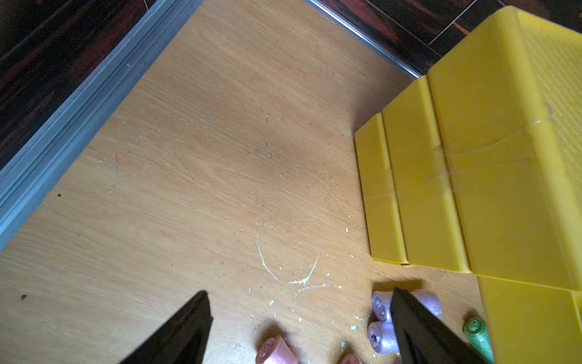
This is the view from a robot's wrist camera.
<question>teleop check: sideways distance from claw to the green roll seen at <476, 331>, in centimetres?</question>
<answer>29.5 centimetres to the right.</answer>
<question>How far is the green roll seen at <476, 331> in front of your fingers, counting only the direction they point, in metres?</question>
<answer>0.136 metres.</answer>
